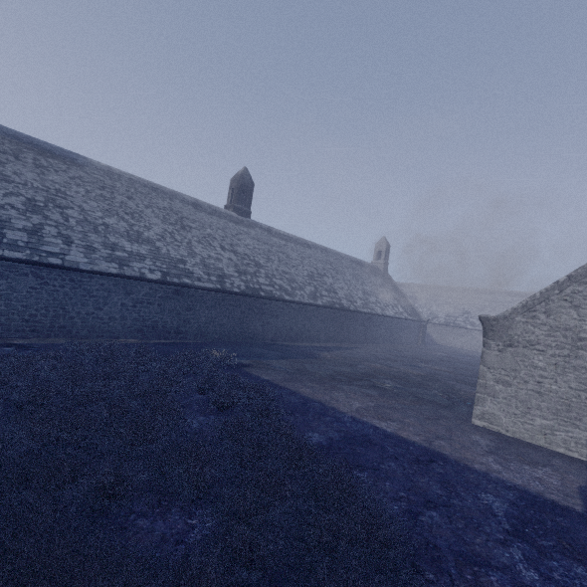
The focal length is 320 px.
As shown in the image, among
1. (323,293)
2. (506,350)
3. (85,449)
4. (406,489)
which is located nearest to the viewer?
(85,449)

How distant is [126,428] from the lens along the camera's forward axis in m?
5.16

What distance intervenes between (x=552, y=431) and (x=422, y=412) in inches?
128

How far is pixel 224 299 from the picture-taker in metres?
17.9

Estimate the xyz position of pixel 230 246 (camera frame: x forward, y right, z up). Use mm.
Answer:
(21559, -4279, 3200)

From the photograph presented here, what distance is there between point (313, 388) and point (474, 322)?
3987 cm

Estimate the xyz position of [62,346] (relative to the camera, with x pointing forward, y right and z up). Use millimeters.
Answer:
(10789, -7824, -1799)

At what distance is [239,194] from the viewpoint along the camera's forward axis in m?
25.7

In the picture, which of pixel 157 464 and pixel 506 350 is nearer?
pixel 157 464

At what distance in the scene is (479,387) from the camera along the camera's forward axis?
31.6 ft

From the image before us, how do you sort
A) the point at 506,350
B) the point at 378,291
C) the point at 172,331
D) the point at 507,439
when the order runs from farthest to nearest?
the point at 378,291 > the point at 172,331 > the point at 506,350 > the point at 507,439

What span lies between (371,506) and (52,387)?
679 cm

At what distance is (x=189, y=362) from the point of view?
10205 millimetres

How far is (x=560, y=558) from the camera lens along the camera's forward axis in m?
4.22

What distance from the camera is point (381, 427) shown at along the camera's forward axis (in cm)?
814

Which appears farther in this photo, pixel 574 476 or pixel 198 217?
pixel 198 217

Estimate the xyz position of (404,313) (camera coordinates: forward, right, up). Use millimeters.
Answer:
(35058, 12223, -2245)

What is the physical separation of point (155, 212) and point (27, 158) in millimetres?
6000

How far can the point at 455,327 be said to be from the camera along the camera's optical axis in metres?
43.9

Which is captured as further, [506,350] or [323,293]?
[323,293]

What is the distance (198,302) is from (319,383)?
328 inches

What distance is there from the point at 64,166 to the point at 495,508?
21.3m

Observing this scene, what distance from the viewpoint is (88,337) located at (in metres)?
13.3
